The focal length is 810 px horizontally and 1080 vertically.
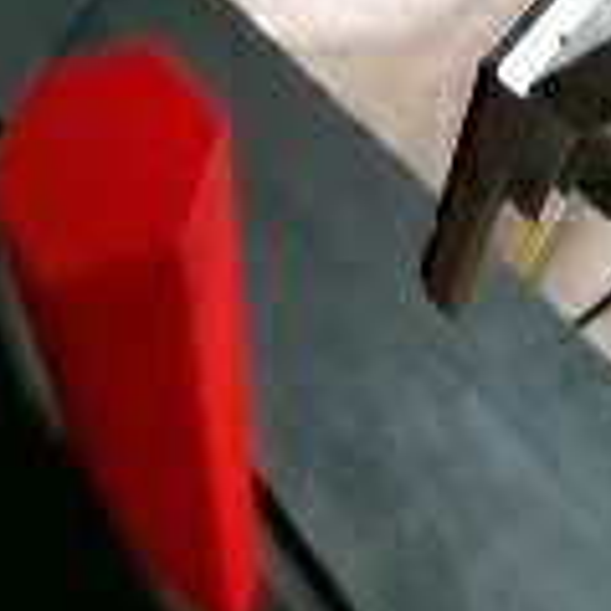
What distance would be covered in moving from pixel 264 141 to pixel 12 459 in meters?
0.37

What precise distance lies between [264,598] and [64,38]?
398 mm

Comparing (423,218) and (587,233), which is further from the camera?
(587,233)

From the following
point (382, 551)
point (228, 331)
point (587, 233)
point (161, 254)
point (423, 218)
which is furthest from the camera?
point (587, 233)

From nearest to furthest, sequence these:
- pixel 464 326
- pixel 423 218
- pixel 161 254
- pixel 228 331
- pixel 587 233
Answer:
1. pixel 161 254
2. pixel 228 331
3. pixel 464 326
4. pixel 423 218
5. pixel 587 233

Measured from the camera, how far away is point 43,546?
169 mm

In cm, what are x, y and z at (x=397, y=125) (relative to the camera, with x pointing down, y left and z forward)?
(-10.2, -6.8, 61.2)

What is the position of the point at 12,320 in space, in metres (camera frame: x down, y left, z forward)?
(0.003, 0.068, 0.181)

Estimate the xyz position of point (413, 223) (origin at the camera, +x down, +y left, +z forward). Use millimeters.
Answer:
(-39, -65, 503)

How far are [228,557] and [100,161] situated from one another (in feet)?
0.31

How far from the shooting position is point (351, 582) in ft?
1.24

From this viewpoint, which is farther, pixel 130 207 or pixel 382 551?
pixel 382 551

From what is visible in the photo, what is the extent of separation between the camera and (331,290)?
1.527ft

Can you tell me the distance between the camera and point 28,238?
120 mm

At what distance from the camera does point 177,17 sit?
0.58 meters

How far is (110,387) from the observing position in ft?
0.44

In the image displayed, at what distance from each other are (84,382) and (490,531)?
11.97 inches

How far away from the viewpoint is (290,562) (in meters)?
0.38

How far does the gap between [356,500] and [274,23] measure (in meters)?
0.37

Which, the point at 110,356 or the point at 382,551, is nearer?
the point at 110,356

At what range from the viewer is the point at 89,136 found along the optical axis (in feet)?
0.42

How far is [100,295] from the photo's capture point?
0.394 ft

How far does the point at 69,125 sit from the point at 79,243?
1.9 cm
